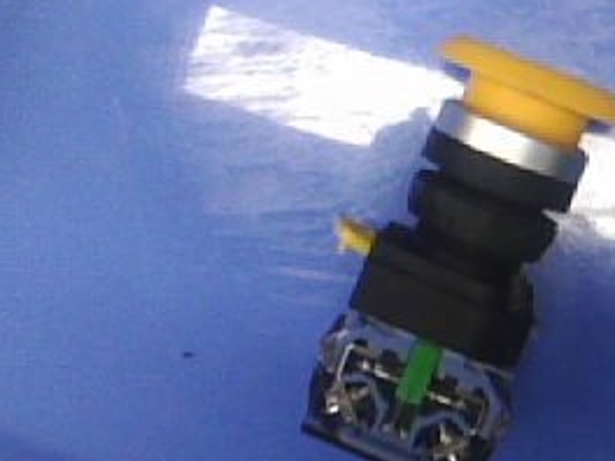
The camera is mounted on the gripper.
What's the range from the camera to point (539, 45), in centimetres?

22.5

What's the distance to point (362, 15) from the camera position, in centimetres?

23.0

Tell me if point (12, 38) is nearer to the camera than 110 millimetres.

No

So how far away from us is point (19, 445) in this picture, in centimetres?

24.7

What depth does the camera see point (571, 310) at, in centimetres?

22.7

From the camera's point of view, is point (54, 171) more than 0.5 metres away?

No

